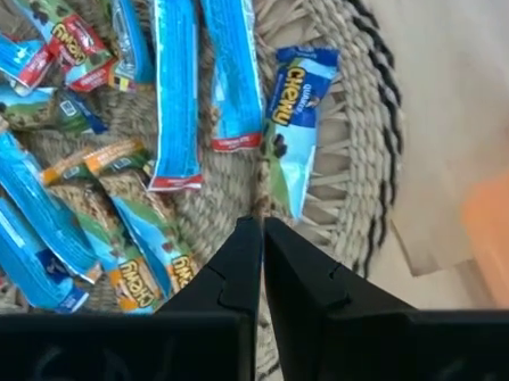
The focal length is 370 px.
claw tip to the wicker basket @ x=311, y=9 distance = 165 millimetres
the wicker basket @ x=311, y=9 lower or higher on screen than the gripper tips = higher
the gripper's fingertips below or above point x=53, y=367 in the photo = above
